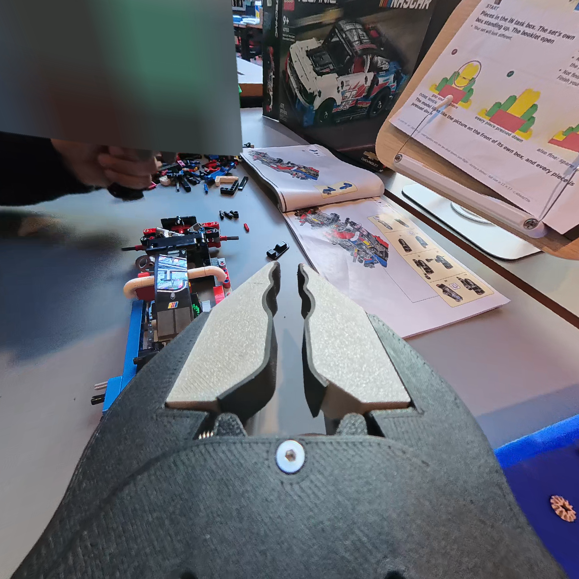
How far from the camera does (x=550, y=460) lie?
179 millimetres

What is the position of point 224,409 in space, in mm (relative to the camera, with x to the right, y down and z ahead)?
(-17, 32, 64)

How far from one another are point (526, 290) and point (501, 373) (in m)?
0.15

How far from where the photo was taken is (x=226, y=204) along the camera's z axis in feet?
1.28

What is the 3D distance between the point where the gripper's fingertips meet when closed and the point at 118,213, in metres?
0.34

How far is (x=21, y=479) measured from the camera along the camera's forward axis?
15.5 centimetres

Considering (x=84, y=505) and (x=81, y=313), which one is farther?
(x=81, y=313)

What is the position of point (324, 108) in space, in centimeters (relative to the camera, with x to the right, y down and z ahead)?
(8.1, -41.9, 56.2)

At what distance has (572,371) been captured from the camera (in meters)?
0.23

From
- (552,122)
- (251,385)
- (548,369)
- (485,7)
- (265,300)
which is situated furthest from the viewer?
(485,7)

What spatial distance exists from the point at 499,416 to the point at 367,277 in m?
0.17

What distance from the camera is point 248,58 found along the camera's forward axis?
381.3 cm

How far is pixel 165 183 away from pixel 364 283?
370 millimetres

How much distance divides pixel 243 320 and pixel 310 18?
2.308 ft

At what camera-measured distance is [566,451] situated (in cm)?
18.3

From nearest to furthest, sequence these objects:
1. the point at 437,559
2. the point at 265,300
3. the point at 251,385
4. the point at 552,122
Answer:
1. the point at 437,559
2. the point at 251,385
3. the point at 265,300
4. the point at 552,122

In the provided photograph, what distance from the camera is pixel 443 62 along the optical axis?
0.34 m

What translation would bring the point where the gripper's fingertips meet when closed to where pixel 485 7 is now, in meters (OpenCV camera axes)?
(0.249, -0.344, 0.156)

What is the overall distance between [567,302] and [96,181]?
596mm

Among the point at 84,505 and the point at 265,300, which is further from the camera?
the point at 265,300

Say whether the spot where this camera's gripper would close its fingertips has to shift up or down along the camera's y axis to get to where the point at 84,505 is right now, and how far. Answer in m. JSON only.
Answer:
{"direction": "down", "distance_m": 0.055}

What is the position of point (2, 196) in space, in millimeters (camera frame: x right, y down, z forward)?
(-338, -110, 286)

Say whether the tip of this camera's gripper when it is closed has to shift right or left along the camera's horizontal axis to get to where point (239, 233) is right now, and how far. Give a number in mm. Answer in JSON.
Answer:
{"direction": "left", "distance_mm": 70}

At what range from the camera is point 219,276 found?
8.30 inches

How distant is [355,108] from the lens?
0.50 meters

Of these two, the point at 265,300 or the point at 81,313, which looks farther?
the point at 81,313

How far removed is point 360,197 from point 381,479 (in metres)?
0.43
